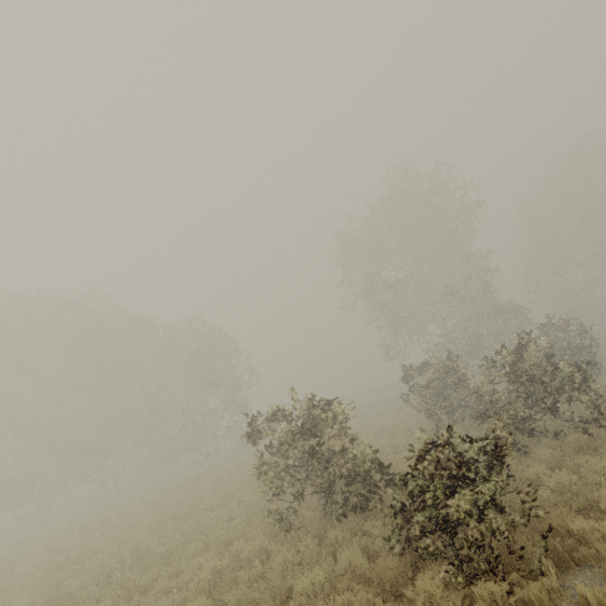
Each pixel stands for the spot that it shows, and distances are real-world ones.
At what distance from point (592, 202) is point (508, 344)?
21708 mm

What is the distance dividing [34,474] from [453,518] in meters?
30.9

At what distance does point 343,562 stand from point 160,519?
1113 cm

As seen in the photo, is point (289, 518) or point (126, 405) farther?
point (126, 405)

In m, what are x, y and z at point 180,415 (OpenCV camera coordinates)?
(-10.20, 9.44, 31.31)

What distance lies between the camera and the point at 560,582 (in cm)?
593

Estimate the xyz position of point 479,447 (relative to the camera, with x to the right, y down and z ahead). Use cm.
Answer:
(285, 241, 665)

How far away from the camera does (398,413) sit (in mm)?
25273

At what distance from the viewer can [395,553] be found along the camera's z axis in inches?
292

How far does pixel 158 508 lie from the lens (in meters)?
17.8

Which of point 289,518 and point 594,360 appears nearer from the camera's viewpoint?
point 289,518

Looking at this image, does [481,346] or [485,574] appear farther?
[481,346]

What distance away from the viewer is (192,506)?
16.3 metres

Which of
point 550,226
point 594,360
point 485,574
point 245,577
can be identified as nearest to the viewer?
point 485,574

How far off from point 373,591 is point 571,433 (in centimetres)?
822

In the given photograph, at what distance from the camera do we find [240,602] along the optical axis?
23.0 feet

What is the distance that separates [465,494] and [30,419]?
30344mm

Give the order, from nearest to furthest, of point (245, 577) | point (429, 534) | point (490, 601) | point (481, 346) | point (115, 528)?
point (490, 601) → point (429, 534) → point (245, 577) → point (115, 528) → point (481, 346)

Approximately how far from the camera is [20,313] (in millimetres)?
28788

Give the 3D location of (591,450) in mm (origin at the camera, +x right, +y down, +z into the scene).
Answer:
(7169, 3793, 10446)

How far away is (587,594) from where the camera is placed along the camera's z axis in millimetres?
4939

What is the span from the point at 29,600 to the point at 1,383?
22.7 m

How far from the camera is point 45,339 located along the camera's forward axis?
28.8 metres
